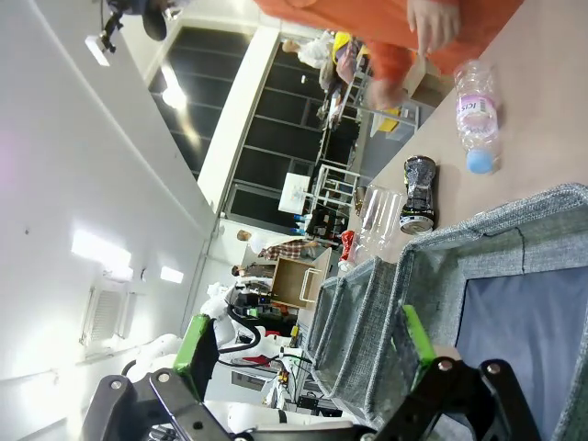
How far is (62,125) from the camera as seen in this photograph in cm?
173.2

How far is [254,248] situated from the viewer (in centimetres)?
520.7

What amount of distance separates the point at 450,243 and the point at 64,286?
2.592 metres

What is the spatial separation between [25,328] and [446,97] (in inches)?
97.82

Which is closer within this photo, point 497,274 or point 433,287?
point 497,274

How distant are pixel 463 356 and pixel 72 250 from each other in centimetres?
257.7

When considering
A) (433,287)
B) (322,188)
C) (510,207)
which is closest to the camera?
(510,207)

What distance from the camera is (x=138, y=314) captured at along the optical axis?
341.7 cm

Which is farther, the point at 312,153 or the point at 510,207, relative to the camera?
the point at 312,153

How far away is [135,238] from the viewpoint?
312.7 centimetres

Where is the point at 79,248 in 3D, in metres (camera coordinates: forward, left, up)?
(2.211, 1.664, -0.163)

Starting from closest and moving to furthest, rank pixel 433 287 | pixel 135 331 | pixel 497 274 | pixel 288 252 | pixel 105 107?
pixel 497 274
pixel 433 287
pixel 105 107
pixel 135 331
pixel 288 252

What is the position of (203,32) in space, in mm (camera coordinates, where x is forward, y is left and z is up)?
(5198, 1654, 3539)

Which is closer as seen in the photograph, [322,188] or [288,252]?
[288,252]

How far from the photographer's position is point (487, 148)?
0.368m

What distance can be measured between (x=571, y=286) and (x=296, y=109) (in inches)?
217.89

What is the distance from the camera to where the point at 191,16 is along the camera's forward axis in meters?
4.848

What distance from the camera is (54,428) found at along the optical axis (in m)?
1.810

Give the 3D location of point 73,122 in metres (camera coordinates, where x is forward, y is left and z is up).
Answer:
(1.848, 1.502, 0.714)

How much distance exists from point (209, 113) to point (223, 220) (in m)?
1.777

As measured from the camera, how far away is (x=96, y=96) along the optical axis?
200.0 cm

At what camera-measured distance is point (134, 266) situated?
320.4 centimetres

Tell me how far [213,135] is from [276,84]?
1.388 meters
